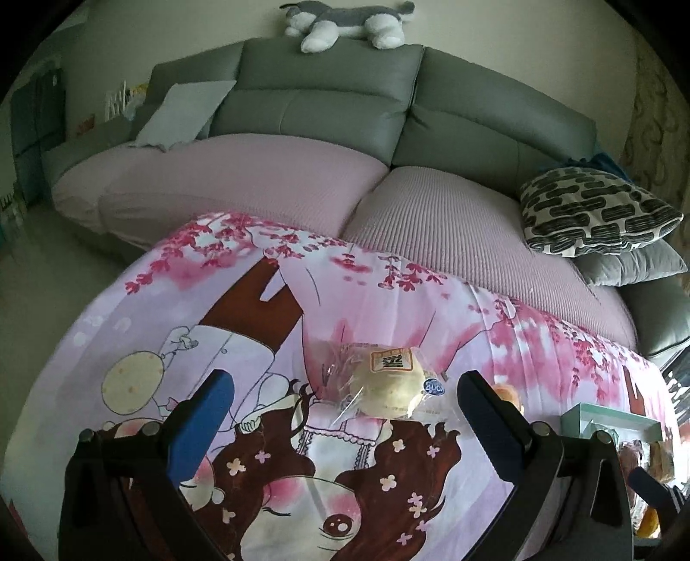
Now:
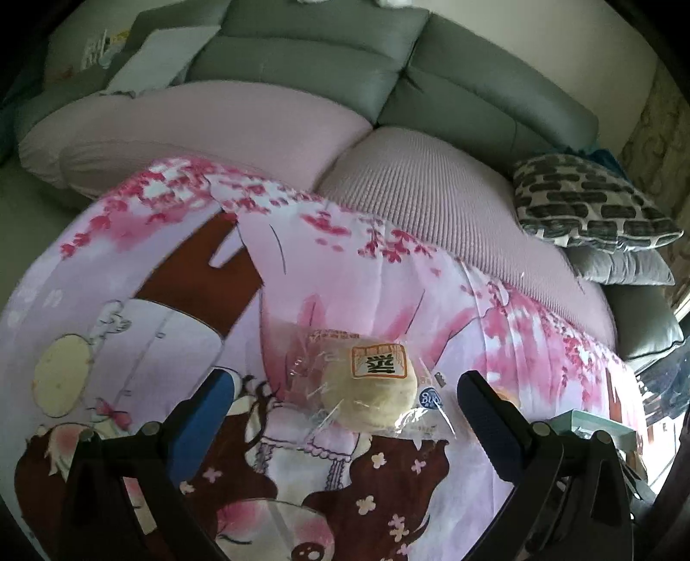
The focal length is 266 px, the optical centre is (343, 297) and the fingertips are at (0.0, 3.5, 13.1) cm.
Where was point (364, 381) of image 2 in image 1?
[379, 374]
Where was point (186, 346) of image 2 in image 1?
[245, 358]
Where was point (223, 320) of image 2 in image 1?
[273, 340]
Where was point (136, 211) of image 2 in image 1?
[191, 257]
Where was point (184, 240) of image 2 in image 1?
[236, 280]
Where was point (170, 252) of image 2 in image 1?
[226, 290]
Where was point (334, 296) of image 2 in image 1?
[359, 319]
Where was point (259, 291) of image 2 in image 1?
[301, 318]
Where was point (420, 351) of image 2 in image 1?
[432, 360]
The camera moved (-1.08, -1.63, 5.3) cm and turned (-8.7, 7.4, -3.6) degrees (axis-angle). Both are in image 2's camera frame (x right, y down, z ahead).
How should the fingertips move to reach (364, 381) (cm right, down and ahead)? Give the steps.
Match in image 1: (379, 374)
Lens distortion: small
With the camera's turn undone = (379, 374) rotated by (8.7, -7.4, 3.6) degrees = (340, 332)
Shift in y = 332 − 381 = -49 px
Pixels from centre = 332 − 297 = 35 px
Depth = (focal length × move down − pixels from centre × move ahead) / shift = (266 × (-1.63) − 35 × 5.3) / (-49) = (-433.58 − 185.5) / (-49) = -619.08 / (-49) = 12.6 cm
Right of the camera ≈ 1.0 cm
Down from the camera ≈ 4.2 cm
From the fingertips = (right, down, depth) − fingertips = (1.0, 4.2, 12.6) − (0.0, 3.5, 13.1) = (1.0, 0.7, -0.5) cm
If I closed now, would that point be between the fingertips? yes
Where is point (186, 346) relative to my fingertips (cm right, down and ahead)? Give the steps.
Match in image 1: (245, 358)
Lens distortion: large, but it has little effect on this depth
With the camera's turn undone = (245, 358) rotated by (8.7, -7.4, 3.6) degrees = (204, 311)
Shift in y = 311 − 346 = -35 px
Pixels from centre = 311 − 297 = 14 px
Depth = (focal length × move down − pixels from centre × move ahead) / shift = (266 × (-1.63) − 14 × 5.3) / (-35) = (-433.58 − 74.2) / (-35) = -507.78 / (-35) = 14.5 cm
Right of the camera ≈ -10.0 cm
Down from the camera ≈ 3.1 cm
From the fingertips = (right, down, depth) − fingertips = (-10.0, 3.1, 14.5) − (0.0, 3.5, 13.1) = (-10.0, -0.4, 1.4) cm
If I closed now, would that point be between the fingertips? no
